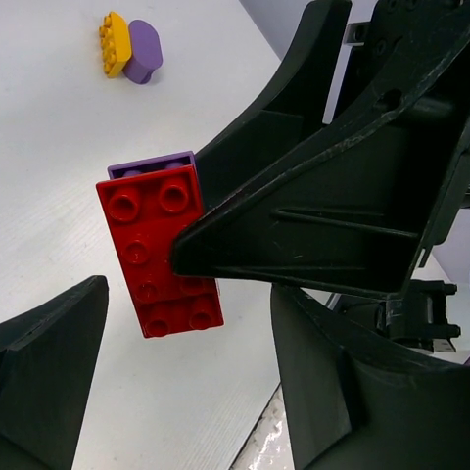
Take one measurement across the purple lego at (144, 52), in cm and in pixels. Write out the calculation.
Actual size ≈ 6.8 cm
Endpoints: (140, 83), (148, 23)
Size in the image = √((148 - 140)² + (83 - 23)²) = 61 px
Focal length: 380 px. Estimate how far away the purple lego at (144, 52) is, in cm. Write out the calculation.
Depth = focal length · actual size / size in the image = 380 · 6.8 / 61 = 42.4 cm
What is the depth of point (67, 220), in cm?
36.2
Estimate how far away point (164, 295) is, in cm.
13.5
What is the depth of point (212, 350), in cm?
41.3
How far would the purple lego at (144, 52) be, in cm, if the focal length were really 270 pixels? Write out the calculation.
Depth = focal length · actual size / size in the image = 270 · 6.8 / 61 = 30.1 cm
